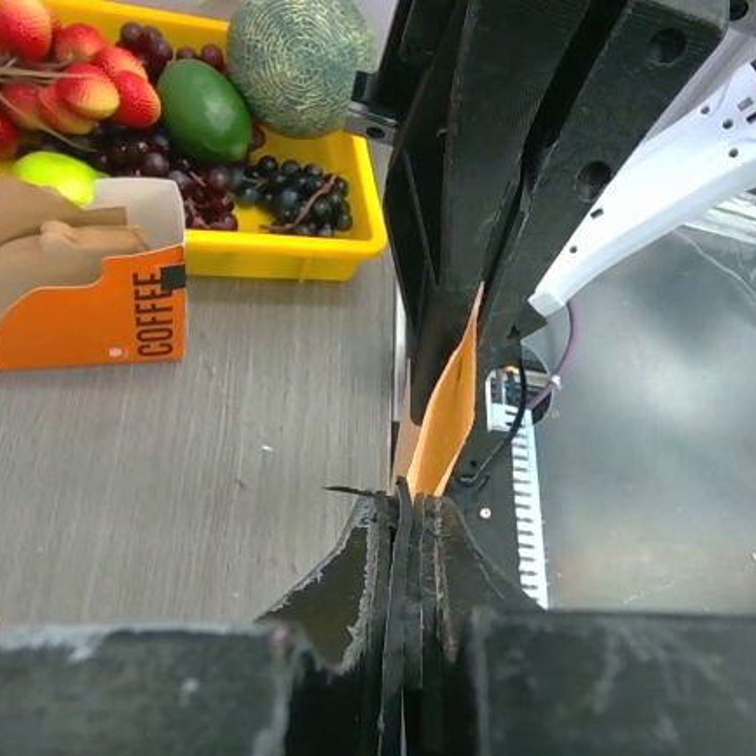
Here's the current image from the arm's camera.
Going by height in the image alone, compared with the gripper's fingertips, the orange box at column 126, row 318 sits higher.
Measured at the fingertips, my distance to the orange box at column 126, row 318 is 376 mm.
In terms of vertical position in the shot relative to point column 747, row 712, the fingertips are further up.
